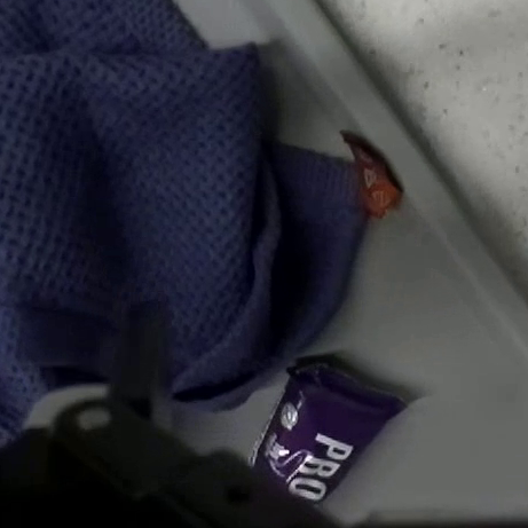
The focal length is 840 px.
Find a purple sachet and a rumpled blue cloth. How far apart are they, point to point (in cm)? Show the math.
Purple sachet: pixel (326, 424), depth ≈ 31.7 cm
Rumpled blue cloth: pixel (48, 179), depth ≈ 25.5 cm
Offset across the image ≈ 12.7 cm
Depth offset = 31.7 − 25.5 = 6.2 cm
Total distance = √(offset across the image² + depth offset²) = √(12.7² + 6.2²) = 14.1 cm
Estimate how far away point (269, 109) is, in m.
0.289
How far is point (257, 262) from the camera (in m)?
0.280
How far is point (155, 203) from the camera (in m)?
0.280
